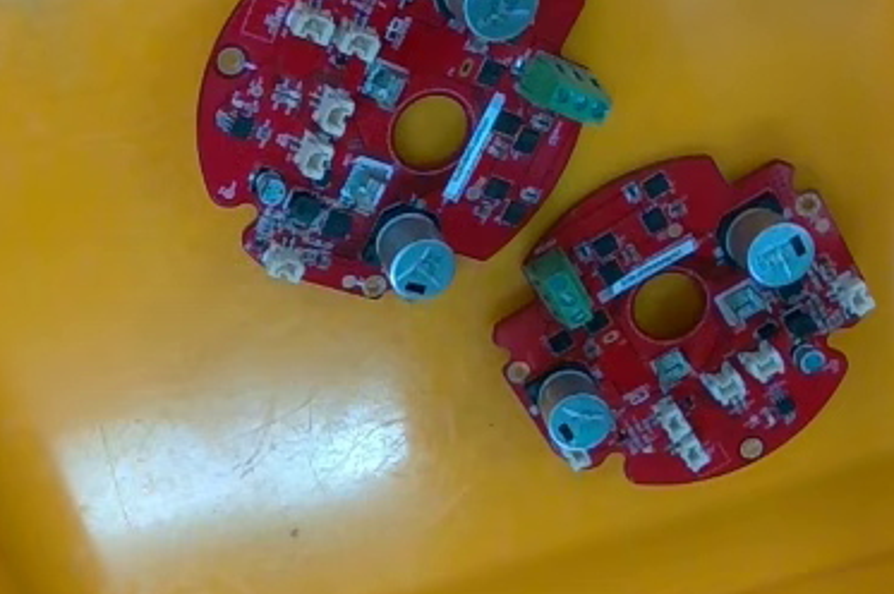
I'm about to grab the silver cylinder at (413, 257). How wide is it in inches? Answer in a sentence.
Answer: The breadth of the silver cylinder at (413, 257) is about 0.6 in.
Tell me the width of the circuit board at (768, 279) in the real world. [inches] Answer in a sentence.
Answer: A grasp on the circuit board at (768, 279) requires a jaw opening of about 3.6 in.
